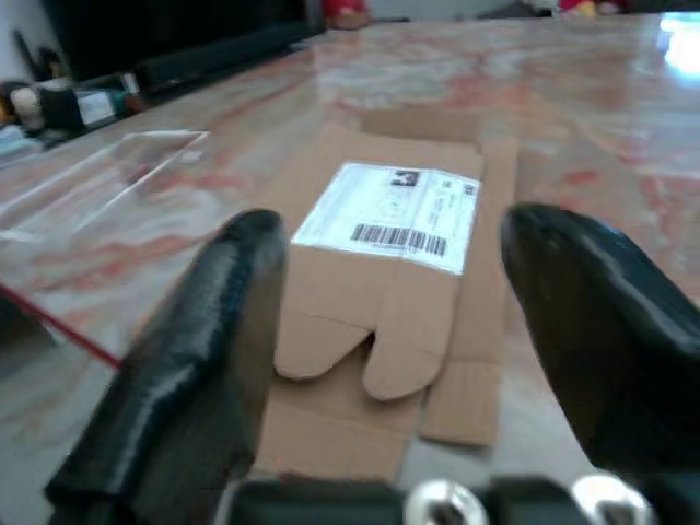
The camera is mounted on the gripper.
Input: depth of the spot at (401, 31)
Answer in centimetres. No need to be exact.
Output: 78 cm.
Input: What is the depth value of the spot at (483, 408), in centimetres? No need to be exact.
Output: 16 cm.
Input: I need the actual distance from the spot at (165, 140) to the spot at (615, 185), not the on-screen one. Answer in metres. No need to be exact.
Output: 0.42 m.
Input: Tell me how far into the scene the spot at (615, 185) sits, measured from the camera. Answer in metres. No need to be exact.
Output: 0.27 m.
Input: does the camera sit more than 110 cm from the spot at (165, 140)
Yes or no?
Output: No.
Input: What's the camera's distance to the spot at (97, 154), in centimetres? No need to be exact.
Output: 47 cm.
